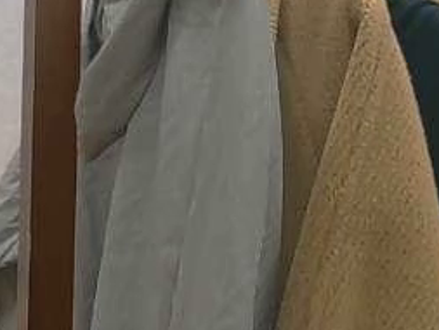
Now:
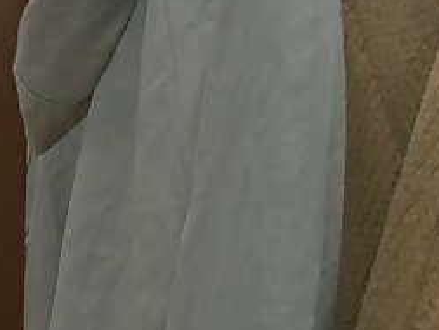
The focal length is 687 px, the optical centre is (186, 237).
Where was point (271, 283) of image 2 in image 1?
[237, 235]
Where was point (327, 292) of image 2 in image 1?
[271, 245]
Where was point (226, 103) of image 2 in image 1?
[214, 139]
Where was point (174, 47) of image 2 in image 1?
[183, 101]
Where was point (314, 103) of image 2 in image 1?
[261, 140]
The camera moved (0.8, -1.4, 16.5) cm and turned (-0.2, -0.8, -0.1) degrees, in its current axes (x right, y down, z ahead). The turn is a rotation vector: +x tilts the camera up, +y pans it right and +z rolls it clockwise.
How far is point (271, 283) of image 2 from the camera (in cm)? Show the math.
Match in image 1: (237, 235)
Lens distortion: small
Without the rotation = (237, 235) rotated by (0.2, 0.8, 0.1) degrees = (247, 233)
Parallax in y = 233 - 283 = -50 px
Pixels from centre = 233 - 237 = -4 px
Depth = (focal length · move down - pixels from centre · move ahead) / parallax = (687 · (-1.4) - (-4) · 16.5) / (-50) = (-961.8 - (-66)) / (-50) = -895.8 / (-50) = 17.9 cm
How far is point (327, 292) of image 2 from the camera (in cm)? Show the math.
Match in image 1: (271, 245)
Lens distortion: small
Without the rotation = (271, 245) rotated by (0.2, 0.8, 0.1) degrees = (281, 243)
Parallax in y = 243 - 292 = -49 px
Pixels from centre = 243 - 237 = 6 px
Depth = (focal length · move down - pixels from centre · move ahead) / parallax = (687 · (-1.4) - 6 · 16.5) / (-49) = (-961.8 - 99) / (-49) = -1060.8 / (-49) = 21.6 cm
